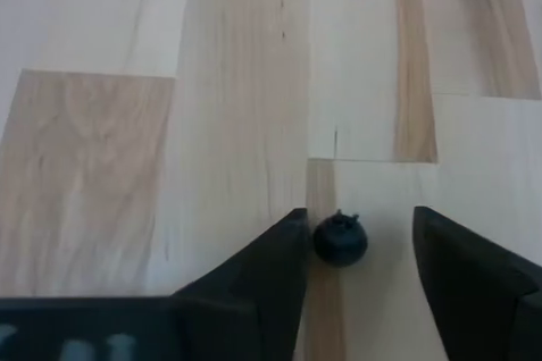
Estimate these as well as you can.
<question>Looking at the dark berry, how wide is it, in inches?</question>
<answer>0.6 inches</answer>
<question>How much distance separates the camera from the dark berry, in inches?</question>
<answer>4.0 inches</answer>
